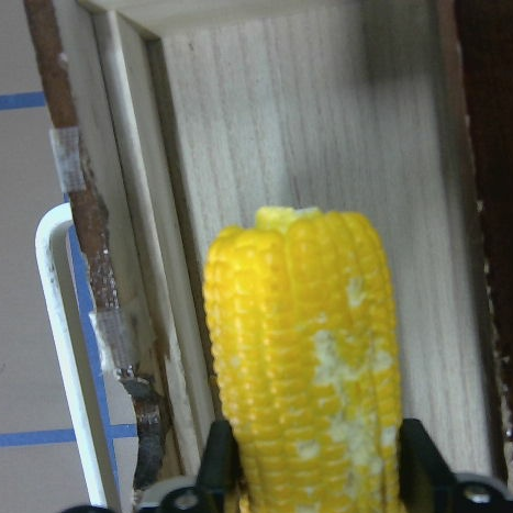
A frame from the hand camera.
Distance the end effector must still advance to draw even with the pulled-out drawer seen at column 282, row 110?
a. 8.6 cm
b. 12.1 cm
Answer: a
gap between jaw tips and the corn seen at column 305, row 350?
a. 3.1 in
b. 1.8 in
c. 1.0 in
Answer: b
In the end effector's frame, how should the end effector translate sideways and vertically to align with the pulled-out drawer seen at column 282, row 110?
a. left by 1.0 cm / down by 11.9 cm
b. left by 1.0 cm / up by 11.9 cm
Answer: b
